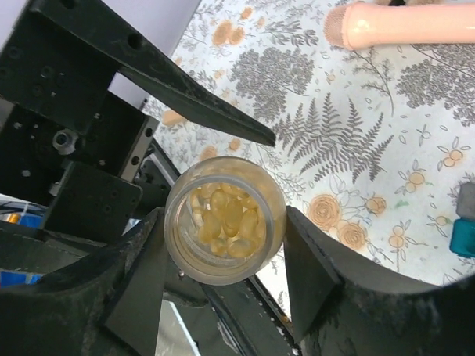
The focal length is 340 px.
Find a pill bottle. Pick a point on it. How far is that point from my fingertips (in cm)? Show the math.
Where the fingertips would meet: pixel (225, 214), depth ≈ 14.9 cm
Pill bottle: pixel (225, 211), depth ≈ 13.9 cm
Ahead = object depth - fingertip depth = 13.9 - 14.9 = -1.0 cm
Right of the fingertips ≈ 0.0 cm
Down from the fingertips ≈ -0.2 cm
Straight-line distance = √(ahead² + right² + down²) = √((-1.0)² + 0.0² + (-0.2)²) = 1.0 cm
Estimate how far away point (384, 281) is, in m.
0.068
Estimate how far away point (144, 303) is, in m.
0.103
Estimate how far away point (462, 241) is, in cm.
25.9
